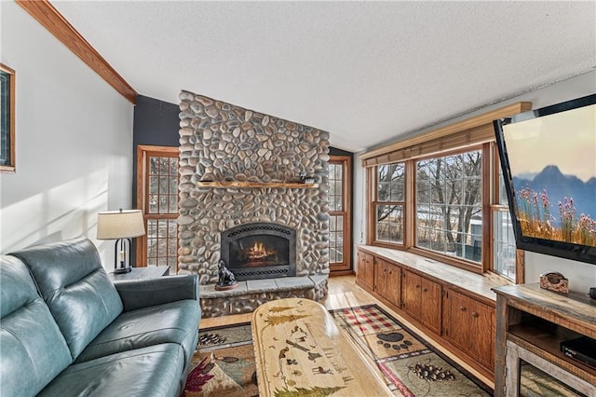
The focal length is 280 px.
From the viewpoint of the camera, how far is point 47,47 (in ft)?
7.14

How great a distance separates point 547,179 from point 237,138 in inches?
124

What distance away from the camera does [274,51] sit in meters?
2.09

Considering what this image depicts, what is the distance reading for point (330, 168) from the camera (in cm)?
498

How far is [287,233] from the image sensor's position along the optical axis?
3.86 m

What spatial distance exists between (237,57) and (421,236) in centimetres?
302

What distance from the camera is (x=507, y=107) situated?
219cm

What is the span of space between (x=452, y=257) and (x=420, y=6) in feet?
8.54

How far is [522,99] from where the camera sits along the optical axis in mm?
2145

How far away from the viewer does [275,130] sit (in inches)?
150

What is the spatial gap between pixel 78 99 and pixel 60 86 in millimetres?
288

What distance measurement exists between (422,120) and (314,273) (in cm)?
241

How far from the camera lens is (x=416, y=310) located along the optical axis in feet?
9.58

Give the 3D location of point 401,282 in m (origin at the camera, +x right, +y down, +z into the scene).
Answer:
(1.20, 0.97, 3.19)

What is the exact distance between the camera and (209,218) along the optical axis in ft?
11.7

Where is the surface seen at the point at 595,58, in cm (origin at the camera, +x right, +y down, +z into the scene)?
(173, -81, 161)

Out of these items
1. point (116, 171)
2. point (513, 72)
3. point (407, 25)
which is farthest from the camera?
point (116, 171)

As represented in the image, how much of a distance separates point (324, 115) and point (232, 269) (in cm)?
229

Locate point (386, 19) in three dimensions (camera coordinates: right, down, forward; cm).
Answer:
(48, -99, 152)

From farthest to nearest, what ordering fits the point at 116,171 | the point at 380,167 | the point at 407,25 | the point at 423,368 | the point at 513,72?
1. the point at 380,167
2. the point at 116,171
3. the point at 423,368
4. the point at 513,72
5. the point at 407,25

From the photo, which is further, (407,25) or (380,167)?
(380,167)

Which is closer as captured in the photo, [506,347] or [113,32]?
[506,347]

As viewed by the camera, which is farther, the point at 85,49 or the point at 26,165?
the point at 85,49
